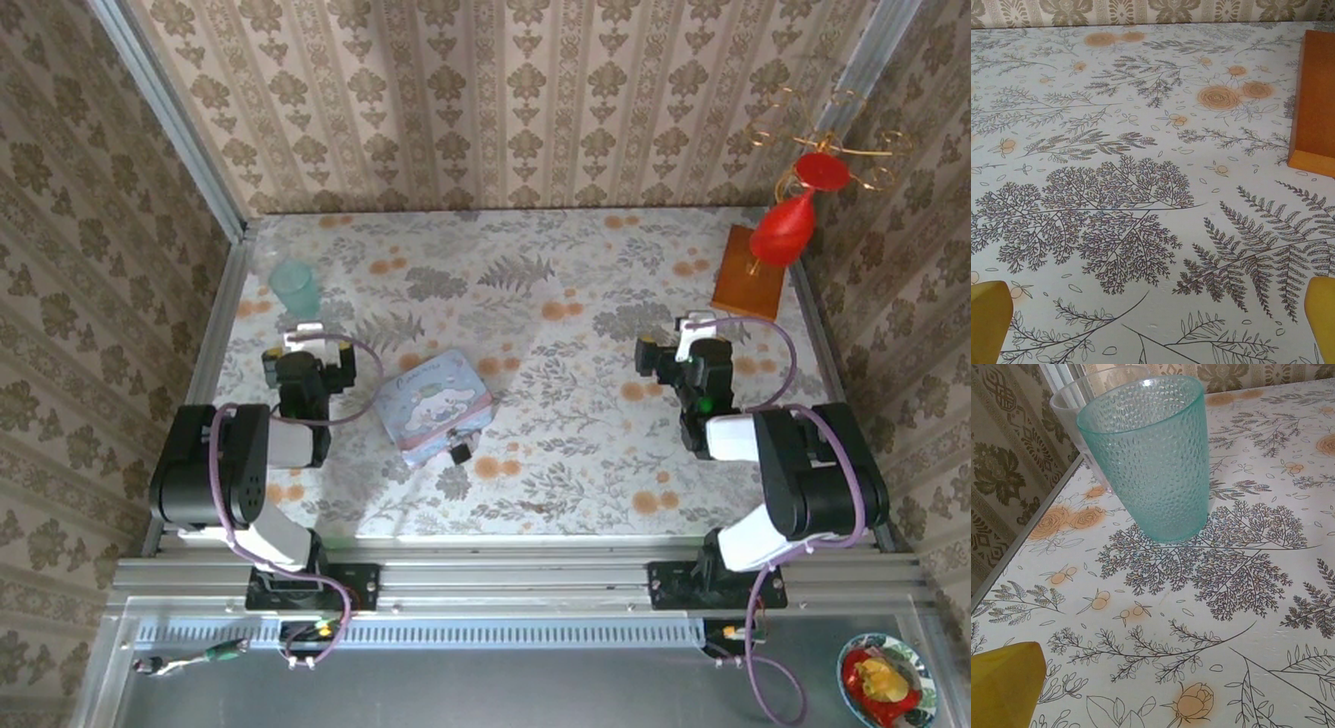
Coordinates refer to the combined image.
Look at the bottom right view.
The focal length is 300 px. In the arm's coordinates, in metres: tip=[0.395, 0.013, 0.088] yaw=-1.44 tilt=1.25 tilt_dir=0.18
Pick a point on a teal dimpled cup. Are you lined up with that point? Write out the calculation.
Teal dimpled cup: pixel (1148, 450)
Going straight down, the gripper lands at: (1217, 718)
Gap right in the image ≈ -0.017 m
Gap up in the image ≈ 0.104 m
Image right, in the arm's axes = (cos(yaw), sin(yaw)) = (cos(-1.44), sin(-1.44)) = (0.130, -0.991)
Image up, in the arm's axes = (-sin(yaw), cos(yaw)) = (0.991, 0.130)
Move = gap right × image right + gap up × image up = -0.017 × (0.130, -0.991) + 0.104 × (0.991, 0.130) = (0.101, 0.030) m
New position = tip + move = (0.395, 0.013) + (0.101, 0.030) = (0.496, 0.043) m
Distance to move = √(0.101² + 0.030²) = 0.105 m
Lined up (within 0.02 m)? 0.105 ≥ 0.02, so no
